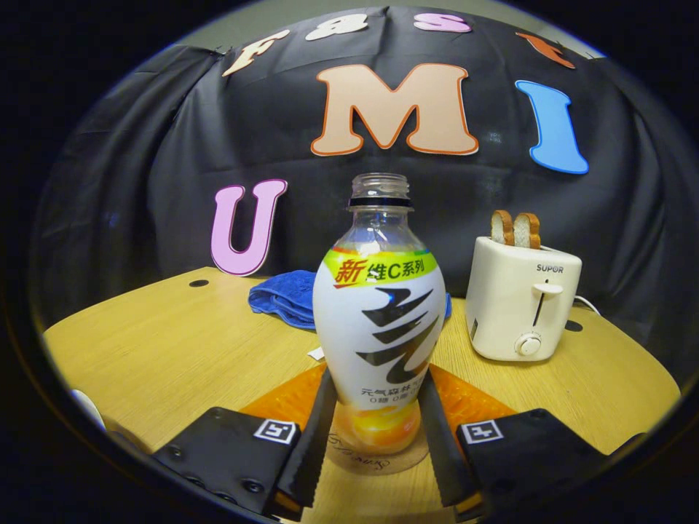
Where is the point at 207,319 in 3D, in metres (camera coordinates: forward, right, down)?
(0.396, -0.291, 0.126)

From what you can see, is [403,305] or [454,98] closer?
[403,305]

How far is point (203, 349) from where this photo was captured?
293 millimetres

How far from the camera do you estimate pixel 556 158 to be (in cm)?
31.2

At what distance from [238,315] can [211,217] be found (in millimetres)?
461

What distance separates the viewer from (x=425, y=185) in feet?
1.56

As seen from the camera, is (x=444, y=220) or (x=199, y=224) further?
(x=199, y=224)

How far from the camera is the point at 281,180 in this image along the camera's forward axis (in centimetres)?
56.1

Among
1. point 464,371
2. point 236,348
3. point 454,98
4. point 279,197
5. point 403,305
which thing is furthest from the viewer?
point 279,197

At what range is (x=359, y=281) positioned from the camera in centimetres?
8.3

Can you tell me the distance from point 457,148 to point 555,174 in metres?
0.24

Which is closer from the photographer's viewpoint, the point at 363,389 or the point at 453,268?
the point at 363,389

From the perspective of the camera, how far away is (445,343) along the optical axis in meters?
0.31

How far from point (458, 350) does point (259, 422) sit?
30.3 cm

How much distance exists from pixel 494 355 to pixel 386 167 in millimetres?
484

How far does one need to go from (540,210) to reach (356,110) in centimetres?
52.1

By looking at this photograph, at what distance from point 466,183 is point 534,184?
6.46 inches

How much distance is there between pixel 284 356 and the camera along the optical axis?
0.29 meters

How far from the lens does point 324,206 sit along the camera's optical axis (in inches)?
22.23

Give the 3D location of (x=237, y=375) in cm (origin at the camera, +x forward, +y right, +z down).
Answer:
(23.9, -14.9, 15.9)

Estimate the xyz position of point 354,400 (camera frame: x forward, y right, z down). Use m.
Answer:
(0.103, 0.000, 0.082)

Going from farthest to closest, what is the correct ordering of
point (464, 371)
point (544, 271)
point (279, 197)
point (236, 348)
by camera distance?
point (279, 197), point (236, 348), point (464, 371), point (544, 271)

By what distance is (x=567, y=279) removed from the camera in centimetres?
17.9
